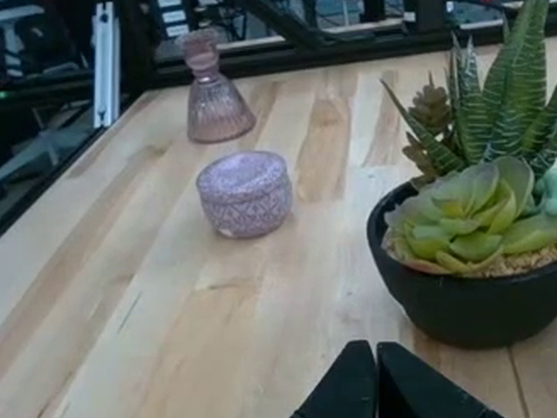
Q: Is the potted succulent closer to the image's left edge than to its right edge?
A: no
Q: If you cut the photo in half but wanted to keep the potted succulent, which half would you keep, left or right?
A: right
